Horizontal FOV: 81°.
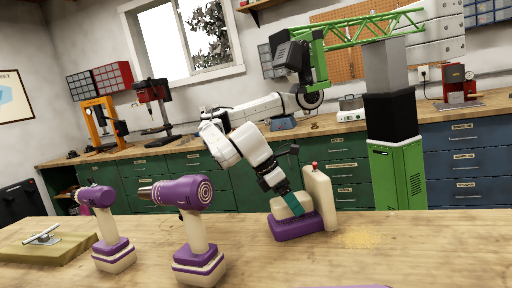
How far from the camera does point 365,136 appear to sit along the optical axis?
1970mm

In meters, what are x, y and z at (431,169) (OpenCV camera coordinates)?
(1.099, 0.160, 1.880)

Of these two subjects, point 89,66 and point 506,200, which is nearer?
point 506,200

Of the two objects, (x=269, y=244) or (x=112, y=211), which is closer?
(x=269, y=244)

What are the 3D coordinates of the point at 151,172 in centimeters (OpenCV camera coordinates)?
(-95.1, 25.9, 273.5)

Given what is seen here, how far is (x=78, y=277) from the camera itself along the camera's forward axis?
834 millimetres

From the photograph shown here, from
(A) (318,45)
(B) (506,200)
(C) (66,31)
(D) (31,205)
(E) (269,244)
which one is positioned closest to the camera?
(E) (269,244)

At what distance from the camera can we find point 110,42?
334.1cm

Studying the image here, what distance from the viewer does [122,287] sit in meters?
0.74

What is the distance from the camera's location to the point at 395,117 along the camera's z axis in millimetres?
1265

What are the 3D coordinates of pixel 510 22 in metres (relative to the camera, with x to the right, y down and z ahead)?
(1.756, -0.839, 2.073)

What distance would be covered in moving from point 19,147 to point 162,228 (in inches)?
122.53

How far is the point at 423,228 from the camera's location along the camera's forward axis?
724 millimetres

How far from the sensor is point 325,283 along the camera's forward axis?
61.2 cm

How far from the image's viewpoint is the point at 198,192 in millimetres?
618

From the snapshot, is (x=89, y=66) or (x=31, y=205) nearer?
(x=31, y=205)

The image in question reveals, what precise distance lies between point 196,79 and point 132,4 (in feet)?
3.34

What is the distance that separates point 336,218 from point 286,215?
0.13 meters

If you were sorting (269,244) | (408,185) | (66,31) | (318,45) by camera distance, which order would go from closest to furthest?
(269,244) → (318,45) → (408,185) → (66,31)

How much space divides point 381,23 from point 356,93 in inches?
22.30

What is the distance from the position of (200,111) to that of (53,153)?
1.90 metres

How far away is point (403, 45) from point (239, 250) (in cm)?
106.1

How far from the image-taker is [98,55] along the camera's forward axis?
11.326ft
